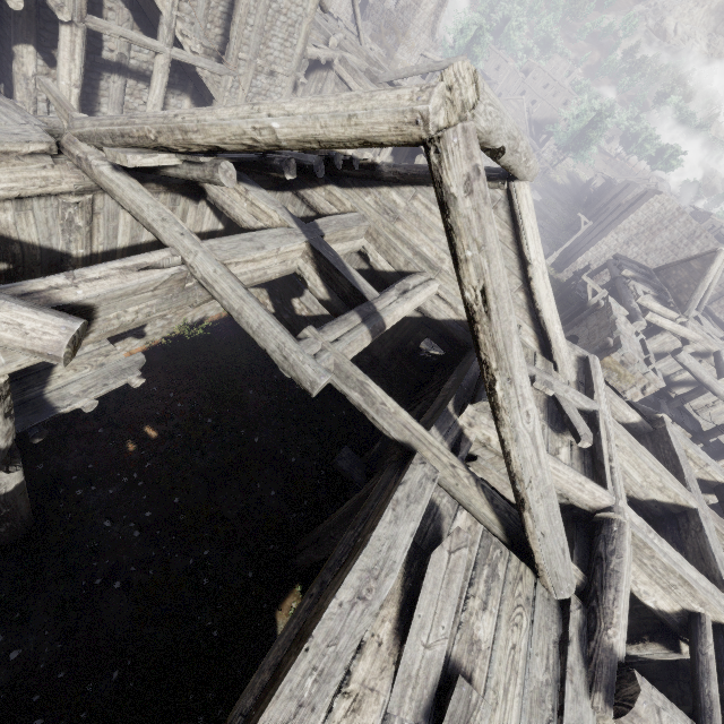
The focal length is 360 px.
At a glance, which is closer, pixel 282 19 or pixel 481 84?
pixel 481 84

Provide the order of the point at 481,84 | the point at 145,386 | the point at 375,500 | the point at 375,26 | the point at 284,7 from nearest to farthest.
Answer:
the point at 481,84 → the point at 375,500 → the point at 145,386 → the point at 284,7 → the point at 375,26

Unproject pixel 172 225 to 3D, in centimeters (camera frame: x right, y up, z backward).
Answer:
(-249, 179, -476)

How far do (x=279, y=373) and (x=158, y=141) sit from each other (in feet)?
25.3

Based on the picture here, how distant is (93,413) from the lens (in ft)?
26.6

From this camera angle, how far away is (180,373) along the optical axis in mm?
9734

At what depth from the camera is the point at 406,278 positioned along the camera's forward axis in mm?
7504

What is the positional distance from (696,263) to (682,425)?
10.1 metres

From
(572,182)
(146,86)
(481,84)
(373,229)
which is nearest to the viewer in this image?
(481,84)

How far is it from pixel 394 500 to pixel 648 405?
23.1 meters

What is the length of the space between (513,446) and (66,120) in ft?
31.9

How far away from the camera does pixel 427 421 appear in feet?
18.6

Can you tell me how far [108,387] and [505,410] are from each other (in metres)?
6.26

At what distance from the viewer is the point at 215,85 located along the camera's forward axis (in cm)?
1262

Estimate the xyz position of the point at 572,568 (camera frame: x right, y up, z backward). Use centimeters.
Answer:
(266, -261, -457)

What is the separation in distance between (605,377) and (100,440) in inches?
625

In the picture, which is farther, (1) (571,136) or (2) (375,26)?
(1) (571,136)

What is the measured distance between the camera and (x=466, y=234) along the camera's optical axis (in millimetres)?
3123

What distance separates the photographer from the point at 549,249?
38.1 m

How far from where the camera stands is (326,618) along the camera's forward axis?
287 centimetres

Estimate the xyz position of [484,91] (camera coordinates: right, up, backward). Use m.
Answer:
(1.01, 2.23, -2.98)

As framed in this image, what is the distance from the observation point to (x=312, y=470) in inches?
389

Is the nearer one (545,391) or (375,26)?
(545,391)
